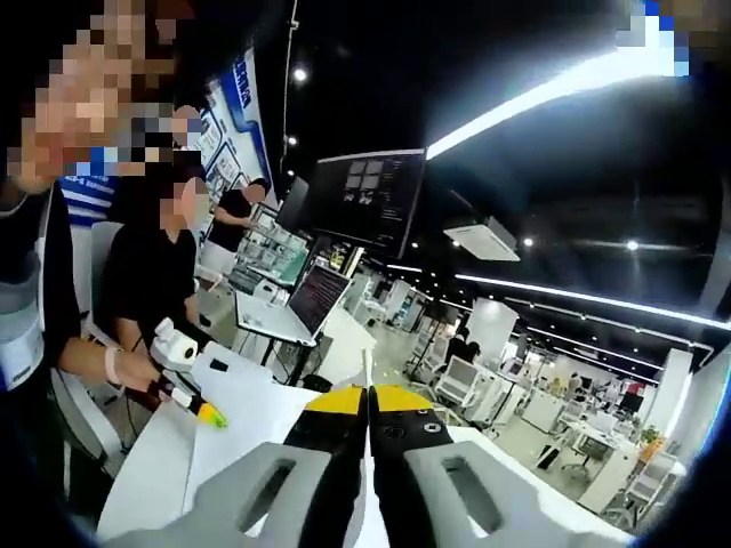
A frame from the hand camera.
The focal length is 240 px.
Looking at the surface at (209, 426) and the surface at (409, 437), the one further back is the surface at (209, 426).
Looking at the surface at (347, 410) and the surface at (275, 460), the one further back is the surface at (347, 410).
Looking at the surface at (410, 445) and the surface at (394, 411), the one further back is the surface at (394, 411).
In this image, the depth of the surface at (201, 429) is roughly 15.8 cm.
